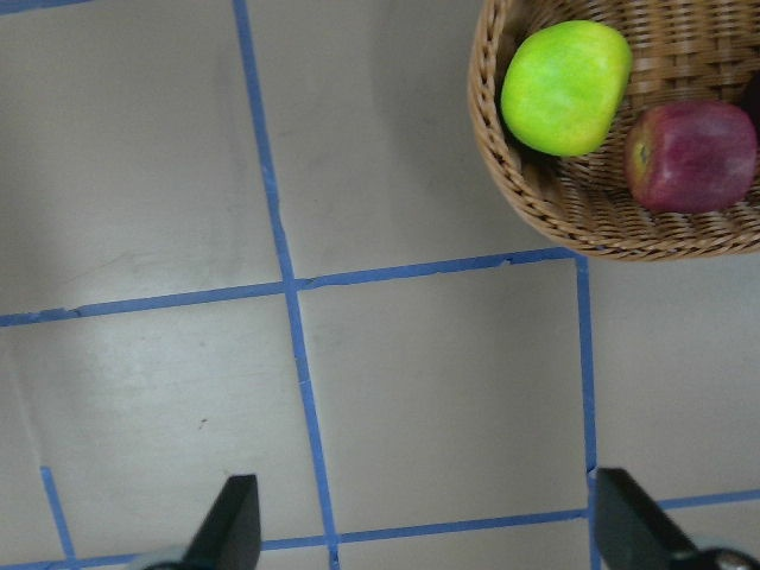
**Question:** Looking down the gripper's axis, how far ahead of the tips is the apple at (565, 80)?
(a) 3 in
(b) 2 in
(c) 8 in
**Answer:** (c) 8 in

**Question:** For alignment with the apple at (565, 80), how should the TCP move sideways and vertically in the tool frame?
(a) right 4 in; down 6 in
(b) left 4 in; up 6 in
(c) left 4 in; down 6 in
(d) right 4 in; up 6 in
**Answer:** (d) right 4 in; up 6 in

